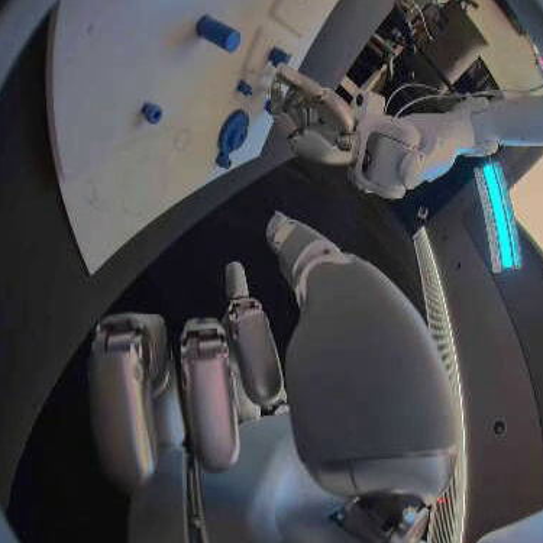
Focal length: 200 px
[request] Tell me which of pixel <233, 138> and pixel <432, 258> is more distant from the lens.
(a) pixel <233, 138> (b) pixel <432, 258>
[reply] (b) pixel <432, 258>
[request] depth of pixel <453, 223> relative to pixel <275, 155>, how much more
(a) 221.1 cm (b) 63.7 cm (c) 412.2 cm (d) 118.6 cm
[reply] (d) 118.6 cm
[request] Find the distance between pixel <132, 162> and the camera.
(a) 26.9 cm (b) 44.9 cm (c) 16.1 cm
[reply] (c) 16.1 cm
